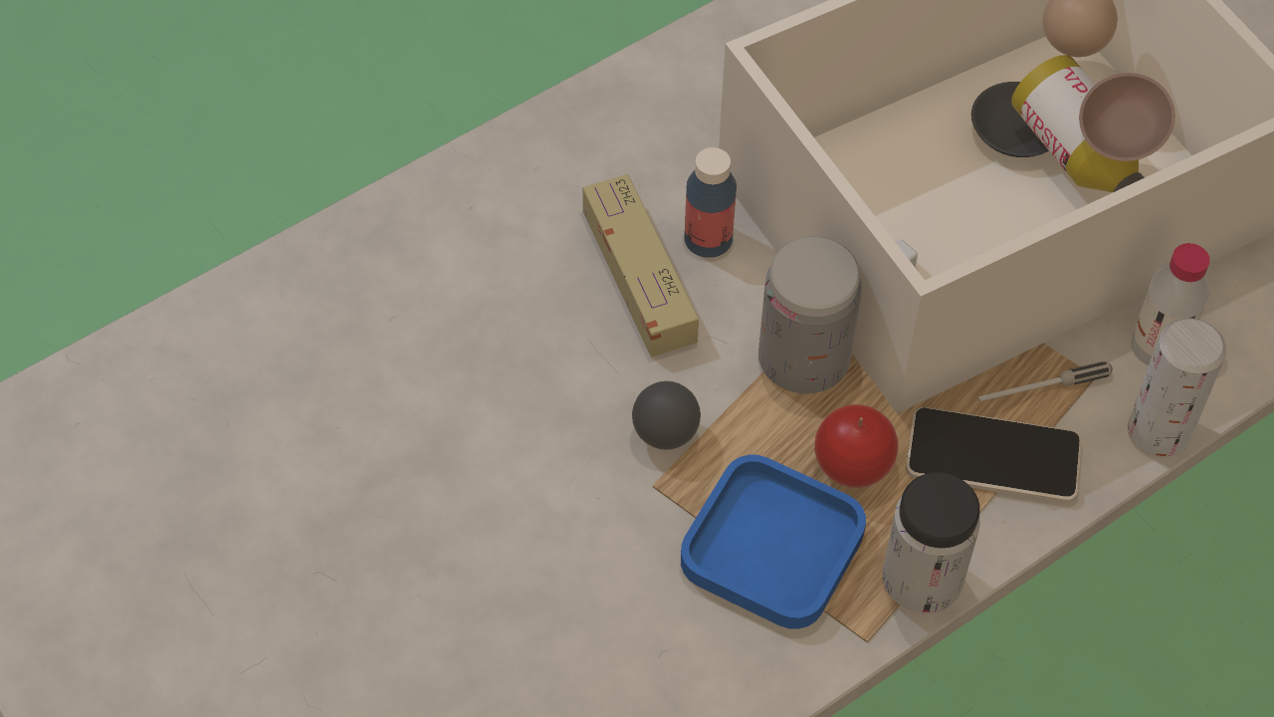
Input: Which is further into the scene, point [1240, 13] or the jar at pixel [931, 543]?
Output: Point [1240, 13]
Input: Which is further into the scene, point [1040, 576] or the tray at pixel [772, 541]?
Output: Point [1040, 576]
Input: From where this photo was taken, how far away is the bowl at pixel [1127, 117], in meters?
Output: Approx. 1.87 metres
Input: Let me know the depth of the bottle at pixel [1060, 124]. I need it in meters.
Output: Approx. 1.89 metres
Input: Give me the depth of point [1180, 91]. I need it in meters.
Output: Approx. 1.95 metres
